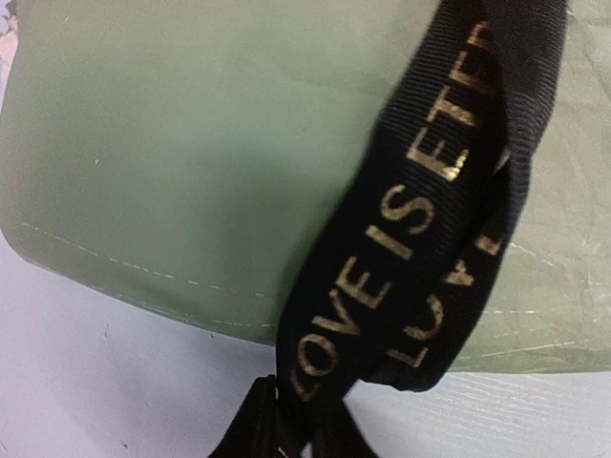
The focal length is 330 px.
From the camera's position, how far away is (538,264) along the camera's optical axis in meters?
0.061

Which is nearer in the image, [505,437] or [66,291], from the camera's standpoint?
[505,437]

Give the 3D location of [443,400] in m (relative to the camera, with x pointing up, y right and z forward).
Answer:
(-0.057, 0.047, 0.087)

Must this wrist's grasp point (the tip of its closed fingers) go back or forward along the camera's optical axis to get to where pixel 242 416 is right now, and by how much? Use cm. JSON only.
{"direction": "back", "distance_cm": 2.8}

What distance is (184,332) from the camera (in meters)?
0.122

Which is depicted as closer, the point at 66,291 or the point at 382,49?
the point at 382,49

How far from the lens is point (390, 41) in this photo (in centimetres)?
6.6

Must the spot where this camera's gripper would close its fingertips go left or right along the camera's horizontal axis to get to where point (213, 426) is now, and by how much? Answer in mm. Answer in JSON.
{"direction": "left", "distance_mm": 35}

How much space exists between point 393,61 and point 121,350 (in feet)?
0.525

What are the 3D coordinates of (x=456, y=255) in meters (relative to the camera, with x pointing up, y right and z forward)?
(-0.007, 0.033, 0.062)

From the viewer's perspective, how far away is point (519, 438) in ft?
0.247

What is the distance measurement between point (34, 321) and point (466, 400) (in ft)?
0.814

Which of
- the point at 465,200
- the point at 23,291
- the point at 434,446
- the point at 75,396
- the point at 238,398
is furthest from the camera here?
the point at 23,291

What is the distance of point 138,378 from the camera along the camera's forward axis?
0.419ft

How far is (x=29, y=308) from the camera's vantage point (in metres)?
0.170

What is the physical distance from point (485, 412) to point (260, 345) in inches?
3.24

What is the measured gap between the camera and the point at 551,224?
0.191 feet

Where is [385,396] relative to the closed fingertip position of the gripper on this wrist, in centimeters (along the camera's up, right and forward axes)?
(-0.5, 2.8, 0.0)

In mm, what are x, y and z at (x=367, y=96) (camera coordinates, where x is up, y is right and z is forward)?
(30, 16, 72)

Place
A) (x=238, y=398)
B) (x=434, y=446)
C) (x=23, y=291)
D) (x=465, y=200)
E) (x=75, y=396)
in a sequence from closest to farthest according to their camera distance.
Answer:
(x=465, y=200)
(x=434, y=446)
(x=238, y=398)
(x=75, y=396)
(x=23, y=291)

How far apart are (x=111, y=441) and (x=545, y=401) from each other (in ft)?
0.668

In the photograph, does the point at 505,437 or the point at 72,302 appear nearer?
the point at 505,437

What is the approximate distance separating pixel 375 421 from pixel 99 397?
0.143 metres

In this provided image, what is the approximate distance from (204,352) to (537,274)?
0.115 m

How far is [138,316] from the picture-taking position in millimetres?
131

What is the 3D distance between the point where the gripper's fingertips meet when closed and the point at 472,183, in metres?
0.077

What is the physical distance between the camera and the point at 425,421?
0.088 metres
